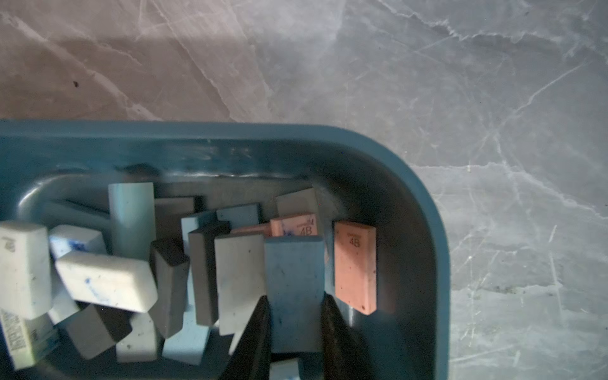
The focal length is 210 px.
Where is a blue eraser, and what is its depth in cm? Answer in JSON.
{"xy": [294, 255], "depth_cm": 8.6}
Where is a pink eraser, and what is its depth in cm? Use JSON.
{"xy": [353, 235], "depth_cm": 12.2}
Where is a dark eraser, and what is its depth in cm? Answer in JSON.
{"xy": [169, 264], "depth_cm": 10.6}
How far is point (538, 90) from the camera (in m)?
0.139
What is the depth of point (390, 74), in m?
0.138
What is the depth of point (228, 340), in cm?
14.1
